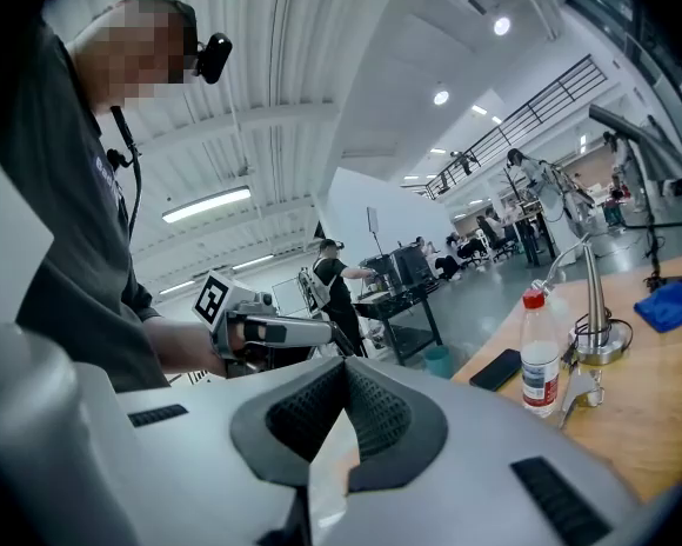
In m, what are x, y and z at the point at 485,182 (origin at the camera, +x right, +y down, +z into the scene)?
(4.187, -2.671, 3.977)

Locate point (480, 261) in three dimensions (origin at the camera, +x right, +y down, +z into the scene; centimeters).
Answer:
(334.4, -28.0, 358.0)

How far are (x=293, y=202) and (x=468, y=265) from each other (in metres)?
4.294

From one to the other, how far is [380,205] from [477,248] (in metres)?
2.517

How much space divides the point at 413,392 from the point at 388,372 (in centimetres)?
2.1

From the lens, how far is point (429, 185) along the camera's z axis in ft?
14.750

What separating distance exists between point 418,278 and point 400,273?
1.311ft

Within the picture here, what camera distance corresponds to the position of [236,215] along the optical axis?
3.025 metres

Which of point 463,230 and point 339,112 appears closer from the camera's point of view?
point 339,112

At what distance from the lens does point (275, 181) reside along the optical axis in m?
2.565

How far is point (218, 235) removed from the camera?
3319 millimetres

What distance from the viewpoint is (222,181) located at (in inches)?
81.13

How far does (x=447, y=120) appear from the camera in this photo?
2.455 m

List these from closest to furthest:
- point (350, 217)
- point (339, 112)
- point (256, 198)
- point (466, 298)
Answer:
1. point (339, 112)
2. point (466, 298)
3. point (256, 198)
4. point (350, 217)

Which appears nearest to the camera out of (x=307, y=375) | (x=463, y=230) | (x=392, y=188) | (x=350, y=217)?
(x=307, y=375)

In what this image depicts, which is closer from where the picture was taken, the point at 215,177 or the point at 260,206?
the point at 215,177

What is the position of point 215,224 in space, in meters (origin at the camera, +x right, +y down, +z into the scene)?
(-2.346, -0.913, 2.906)

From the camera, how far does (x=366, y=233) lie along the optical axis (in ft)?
10.608

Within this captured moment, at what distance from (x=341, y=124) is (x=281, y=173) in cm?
121.6

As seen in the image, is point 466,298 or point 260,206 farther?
point 260,206

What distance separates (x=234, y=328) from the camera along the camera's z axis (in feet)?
0.641

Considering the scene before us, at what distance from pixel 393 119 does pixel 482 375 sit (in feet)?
11.005

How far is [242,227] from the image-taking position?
11.392ft
